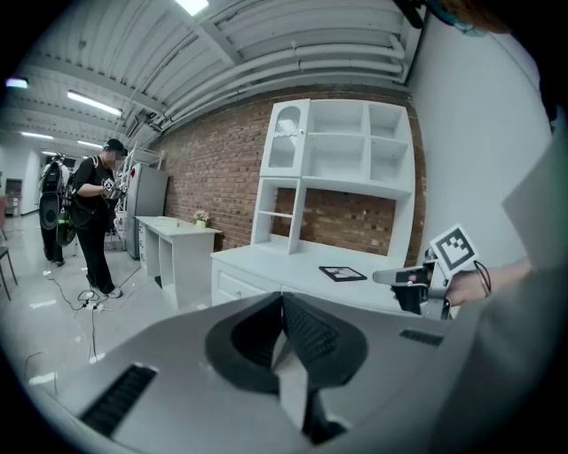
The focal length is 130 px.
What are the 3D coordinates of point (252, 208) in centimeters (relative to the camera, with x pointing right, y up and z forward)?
(-29.1, 17.9, 130.6)

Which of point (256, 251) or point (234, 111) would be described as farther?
point (234, 111)

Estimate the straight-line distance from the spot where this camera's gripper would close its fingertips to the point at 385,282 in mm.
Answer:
207

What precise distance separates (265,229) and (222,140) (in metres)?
1.341

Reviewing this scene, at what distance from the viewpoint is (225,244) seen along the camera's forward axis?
142.6cm

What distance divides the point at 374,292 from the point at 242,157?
158.3 cm

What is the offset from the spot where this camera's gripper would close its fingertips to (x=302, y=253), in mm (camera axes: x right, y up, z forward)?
(139, -137, 836)

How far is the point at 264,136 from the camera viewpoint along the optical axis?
1.253 meters

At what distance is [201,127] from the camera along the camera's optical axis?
1.623 m

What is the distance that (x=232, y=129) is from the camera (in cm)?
140.2

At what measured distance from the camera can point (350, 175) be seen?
92.6 centimetres

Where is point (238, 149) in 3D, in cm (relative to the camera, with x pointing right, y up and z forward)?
(-49.6, 88.7, 136.7)

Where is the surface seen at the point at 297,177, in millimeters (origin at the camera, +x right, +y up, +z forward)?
(102, 315, 825)

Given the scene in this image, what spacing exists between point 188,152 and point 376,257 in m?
2.714

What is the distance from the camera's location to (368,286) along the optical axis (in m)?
0.498

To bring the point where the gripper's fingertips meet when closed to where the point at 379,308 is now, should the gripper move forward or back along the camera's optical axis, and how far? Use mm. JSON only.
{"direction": "forward", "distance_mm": 250}

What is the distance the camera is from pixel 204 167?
1.554m

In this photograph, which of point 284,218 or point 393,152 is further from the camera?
point 284,218

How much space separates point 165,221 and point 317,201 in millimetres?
1546

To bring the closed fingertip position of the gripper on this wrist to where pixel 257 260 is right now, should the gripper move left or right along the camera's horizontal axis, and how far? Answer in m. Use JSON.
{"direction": "left", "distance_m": 0.131}

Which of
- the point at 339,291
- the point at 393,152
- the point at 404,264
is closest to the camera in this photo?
the point at 339,291

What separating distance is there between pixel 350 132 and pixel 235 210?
4.263 feet

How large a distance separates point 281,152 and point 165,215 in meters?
2.305

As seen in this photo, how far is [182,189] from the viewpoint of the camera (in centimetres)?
172.5

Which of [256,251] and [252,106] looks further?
[252,106]

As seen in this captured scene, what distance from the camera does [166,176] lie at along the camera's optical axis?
178.5cm

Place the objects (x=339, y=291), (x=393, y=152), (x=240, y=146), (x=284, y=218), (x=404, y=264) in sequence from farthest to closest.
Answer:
(x=240, y=146), (x=284, y=218), (x=393, y=152), (x=404, y=264), (x=339, y=291)
